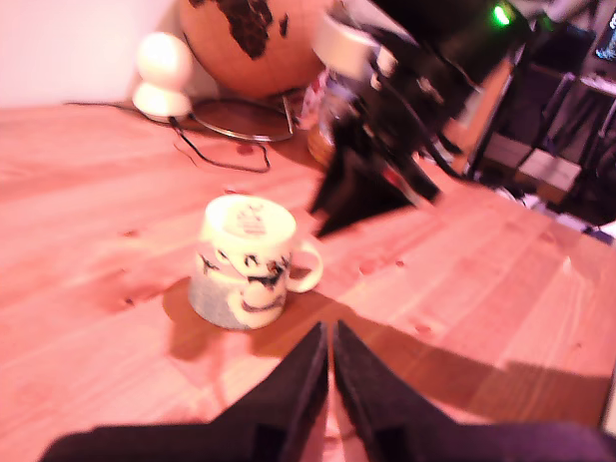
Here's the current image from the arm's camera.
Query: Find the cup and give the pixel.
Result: (246, 261)
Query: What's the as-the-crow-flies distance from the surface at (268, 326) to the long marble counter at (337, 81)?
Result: no long marble counter visible
